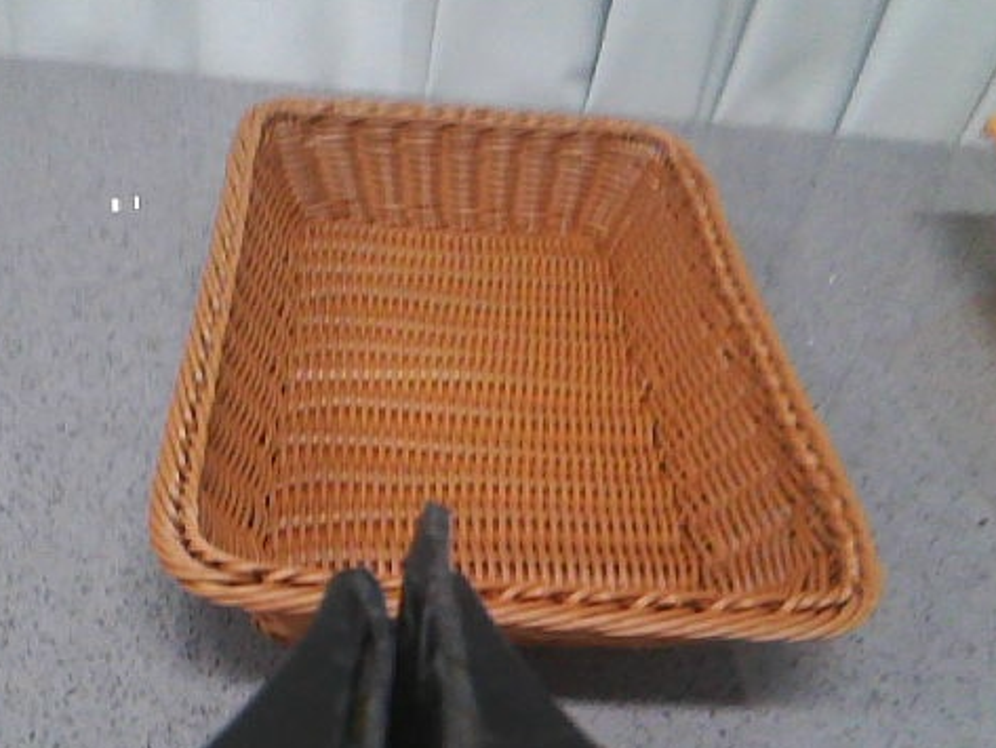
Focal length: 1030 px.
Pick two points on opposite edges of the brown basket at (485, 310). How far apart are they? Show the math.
Real size ≈ 24.2 cm
Opposite edges: (182, 367), (794, 377)
Size in pixels = √((794 - 182)² + (377 - 367)²) = 612 px
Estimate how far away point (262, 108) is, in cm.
54.5
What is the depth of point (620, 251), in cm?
55.9
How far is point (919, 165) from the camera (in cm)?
72.9
